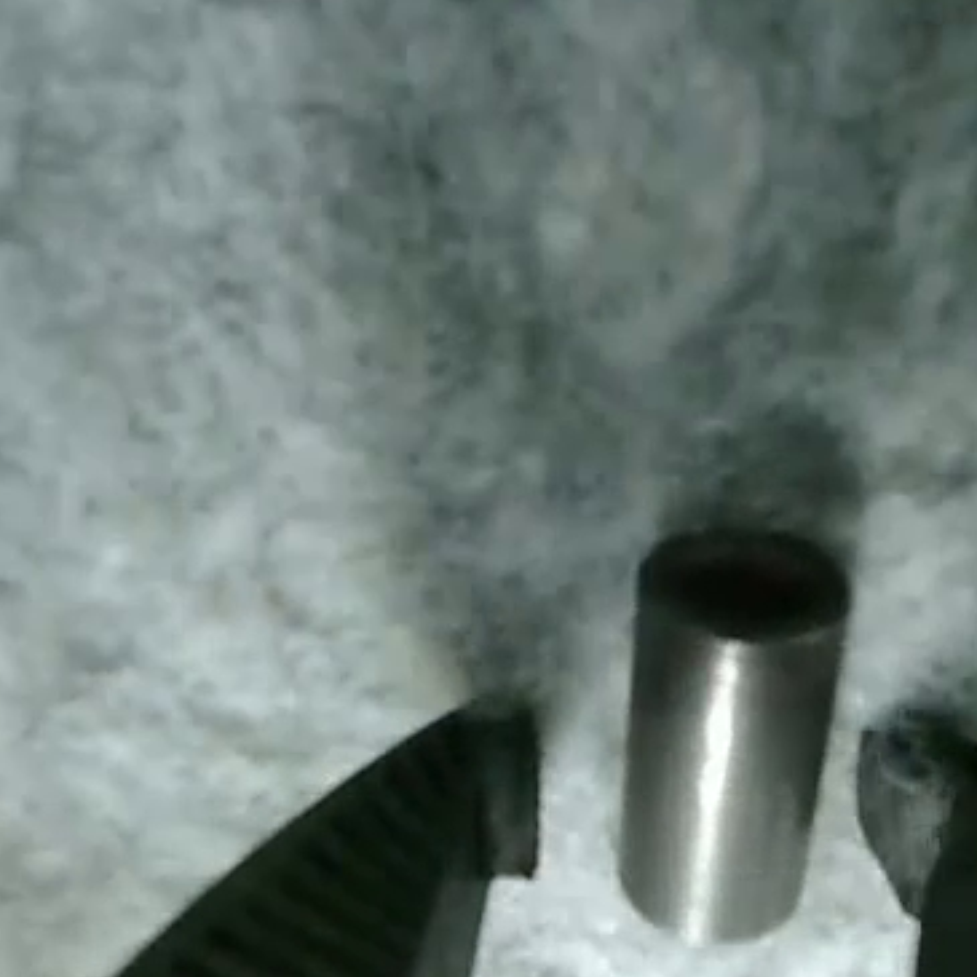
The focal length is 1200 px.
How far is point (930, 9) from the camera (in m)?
0.087
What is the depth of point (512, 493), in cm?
11.2
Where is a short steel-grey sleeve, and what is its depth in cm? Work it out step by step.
Location: (734, 697)
Opposite edges: (628, 728), (829, 743)
Apparent size = sqrt((829 - 628)**2 + (743 - 728)**2) = 202 px
Real size ~ 1.9 cm
Distance = focal length * real size / apparent size = 1200 * 1.9 / 202 = 11.3 cm
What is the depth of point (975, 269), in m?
0.096
